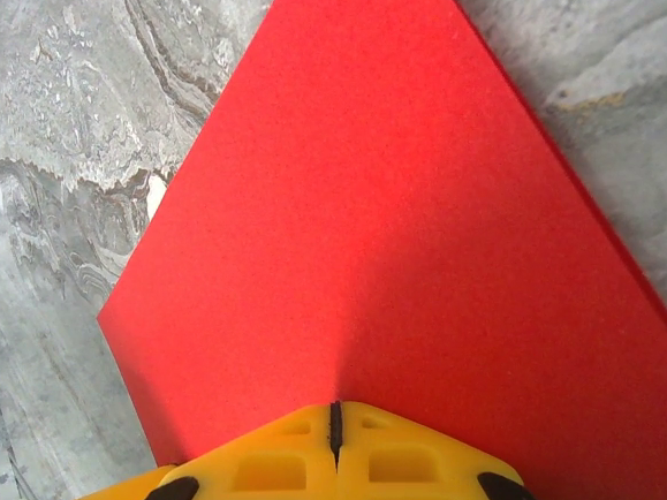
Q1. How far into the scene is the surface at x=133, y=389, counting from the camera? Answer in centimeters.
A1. Around 18.3 cm

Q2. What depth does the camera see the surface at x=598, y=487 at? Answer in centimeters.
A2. Around 6.0 cm

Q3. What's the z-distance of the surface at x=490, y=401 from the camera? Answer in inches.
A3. Around 2.7 in

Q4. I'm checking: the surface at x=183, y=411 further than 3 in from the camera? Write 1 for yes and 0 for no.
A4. 1

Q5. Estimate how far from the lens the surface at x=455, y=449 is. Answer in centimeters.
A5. Around 6.9 cm

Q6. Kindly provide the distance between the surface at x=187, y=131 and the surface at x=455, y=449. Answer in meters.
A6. Around 0.094 m

